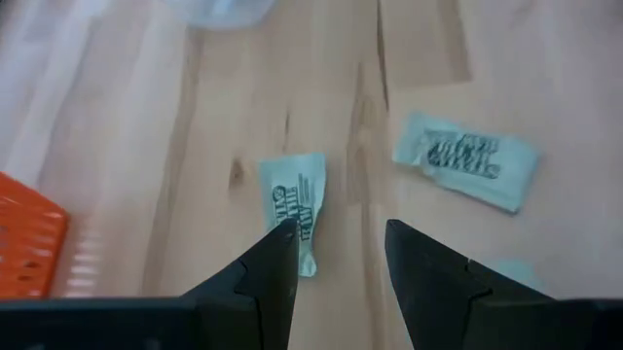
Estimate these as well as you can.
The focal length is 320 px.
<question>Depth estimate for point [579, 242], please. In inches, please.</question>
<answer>4.9 in</answer>
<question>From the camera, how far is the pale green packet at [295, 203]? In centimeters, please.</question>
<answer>15.1 cm</answer>
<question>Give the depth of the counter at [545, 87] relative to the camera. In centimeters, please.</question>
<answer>15.1 cm</answer>
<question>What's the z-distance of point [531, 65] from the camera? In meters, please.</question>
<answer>0.157 m</answer>
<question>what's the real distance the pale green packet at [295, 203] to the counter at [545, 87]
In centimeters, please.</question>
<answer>13.3 cm</answer>
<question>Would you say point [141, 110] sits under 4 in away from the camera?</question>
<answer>Nope</answer>
